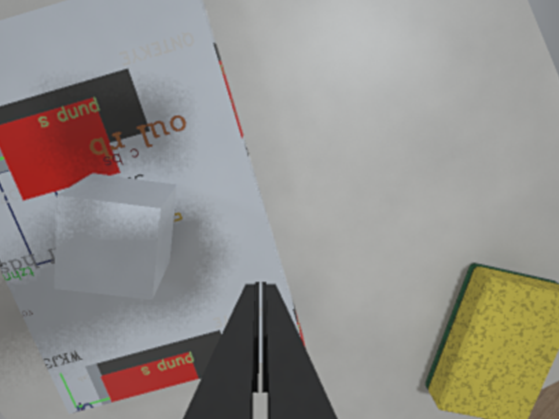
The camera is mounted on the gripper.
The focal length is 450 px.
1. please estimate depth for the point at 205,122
about 25.3 cm
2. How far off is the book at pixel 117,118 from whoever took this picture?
about 25.0 cm
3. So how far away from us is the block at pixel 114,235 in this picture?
about 21.9 cm
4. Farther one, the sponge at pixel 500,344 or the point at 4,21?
the sponge at pixel 500,344
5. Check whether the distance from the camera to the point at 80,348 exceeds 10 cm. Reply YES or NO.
YES
